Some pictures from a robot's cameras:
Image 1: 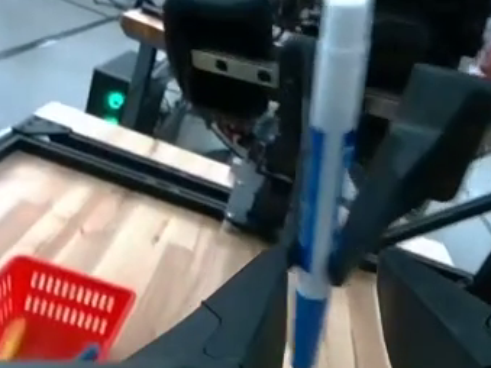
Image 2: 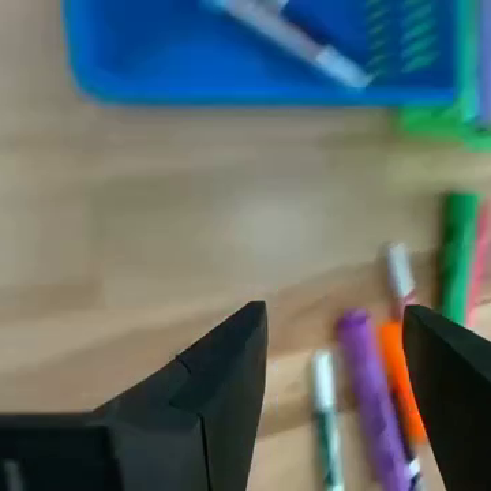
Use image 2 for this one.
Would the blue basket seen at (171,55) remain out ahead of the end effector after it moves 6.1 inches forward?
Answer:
No
